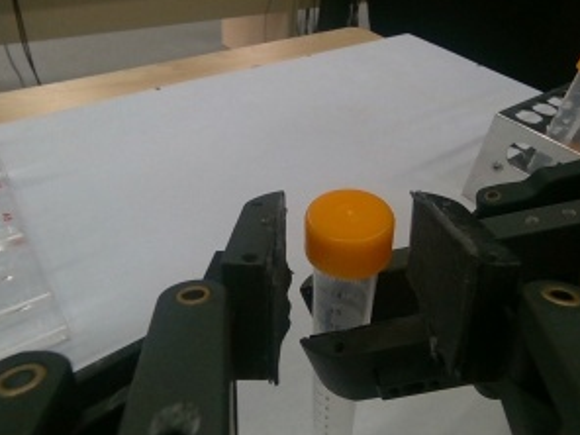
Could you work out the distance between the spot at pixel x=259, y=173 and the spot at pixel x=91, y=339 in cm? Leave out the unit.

17.2

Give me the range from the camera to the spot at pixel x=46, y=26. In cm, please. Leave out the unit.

131.5

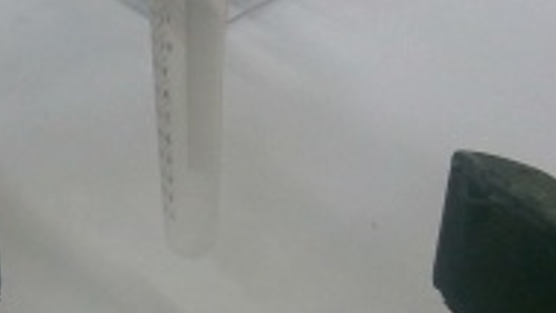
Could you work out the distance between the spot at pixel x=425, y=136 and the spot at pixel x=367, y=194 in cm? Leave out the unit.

4.4

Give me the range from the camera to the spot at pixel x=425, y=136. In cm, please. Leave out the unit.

27.6

